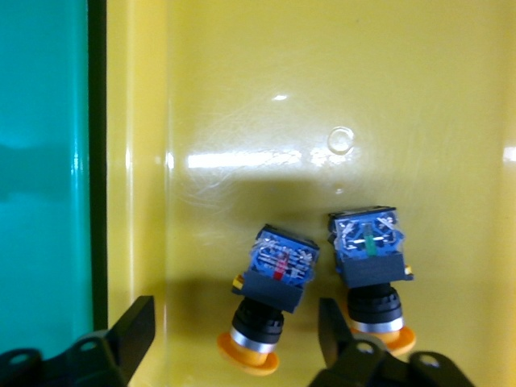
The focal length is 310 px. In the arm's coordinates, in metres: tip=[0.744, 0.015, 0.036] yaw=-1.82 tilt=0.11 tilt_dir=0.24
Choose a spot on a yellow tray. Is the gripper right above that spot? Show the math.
Yellow tray: at (322, 121)
Spot straight below the gripper: (242, 299)
Gap right in the image ≈ 0.049 m
Gap up in the image ≈ 0.103 m
Image right, in the arm's axes = (cos(yaw), sin(yaw)) = (cos(-1.82), sin(-1.82)) = (-0.247, -0.969)
Image up, in the arm's axes = (-sin(yaw), cos(yaw)) = (0.969, -0.247)
Move = gap right × image right + gap up × image up = 0.049 × (-0.247, -0.969) + 0.103 × (0.969, -0.247) = (0.088, -0.073) m
New position = tip + move = (0.744, 0.015) + (0.088, -0.073) = (0.832, -0.058) m
Distance to move = √(0.088² + (-0.073)²) = 0.114 m
Lined up (within 0.02 m)? 0.114 ≥ 0.02, so no
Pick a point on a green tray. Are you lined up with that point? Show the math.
Green tray: at (40, 161)
Spot straight below the gripper: (242, 299)
Gap right in the image ≈ -0.133 m
Gap up in the image ≈ 0.083 m
Image right, in the arm's axes = (cos(yaw), sin(yaw)) = (cos(-1.82), sin(-1.82)) = (-0.247, -0.969)
Image up, in the arm's axes = (-sin(yaw), cos(yaw)) = (0.969, -0.247)
Move = gap right × image right + gap up × image up = -0.133 × (-0.247, -0.969) + 0.083 × (0.969, -0.247) = (0.113, 0.108) m
New position = tip + move = (0.744, 0.015) + (0.113, 0.108) = (0.857, 0.123) m
Distance to move = √(0.113² + 0.108²) = 0.156 m
Lined up (within 0.02 m)? 0.156 ≥ 0.02, so no
